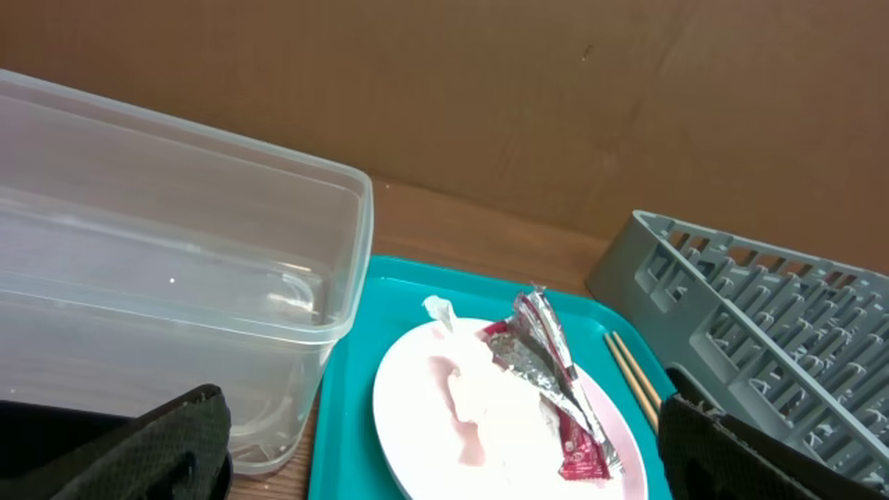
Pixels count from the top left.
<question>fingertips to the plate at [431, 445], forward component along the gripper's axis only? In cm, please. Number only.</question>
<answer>12.3</answer>
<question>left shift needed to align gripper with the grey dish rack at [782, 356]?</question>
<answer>no</answer>
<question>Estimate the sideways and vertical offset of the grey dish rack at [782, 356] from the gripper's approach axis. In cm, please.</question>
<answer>24.7 right and 14.1 down</answer>
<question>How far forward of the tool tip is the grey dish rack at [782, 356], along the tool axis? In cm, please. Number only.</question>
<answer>19.0</answer>
